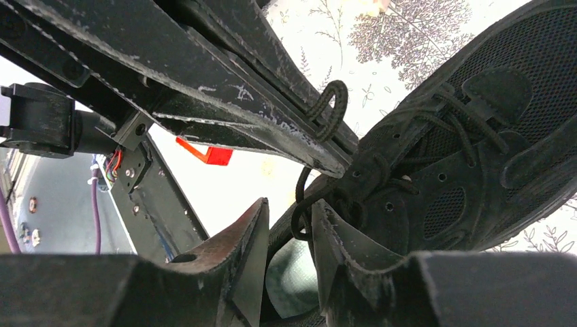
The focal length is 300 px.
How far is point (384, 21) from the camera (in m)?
0.25
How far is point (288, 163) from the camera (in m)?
0.29
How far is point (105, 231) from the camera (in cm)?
48.6
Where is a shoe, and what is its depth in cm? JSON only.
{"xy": [461, 170], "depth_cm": 14.4}
